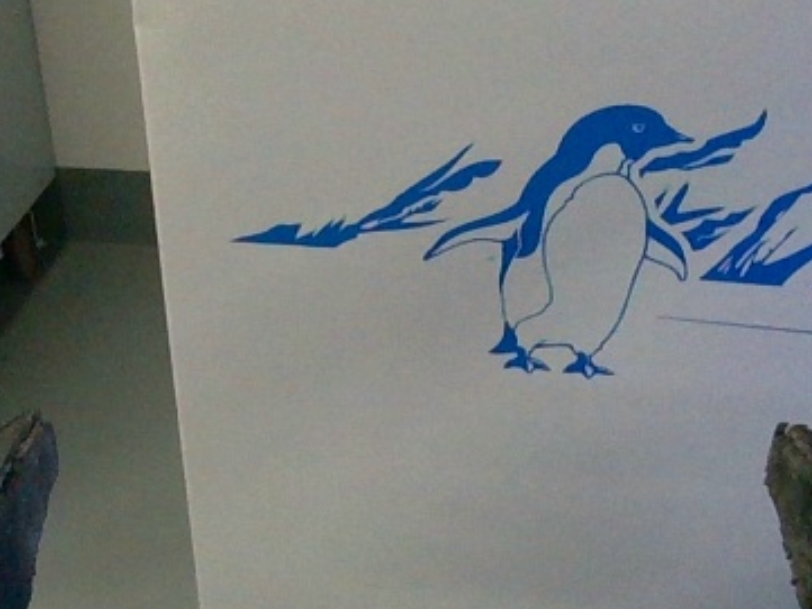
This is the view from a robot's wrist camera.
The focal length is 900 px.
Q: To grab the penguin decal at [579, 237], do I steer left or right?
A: Right.
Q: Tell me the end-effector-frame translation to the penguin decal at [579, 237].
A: Right 3.6 in, down 4.1 in, forward 9.5 in.
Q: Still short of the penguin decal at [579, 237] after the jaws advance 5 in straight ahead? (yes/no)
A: Yes.
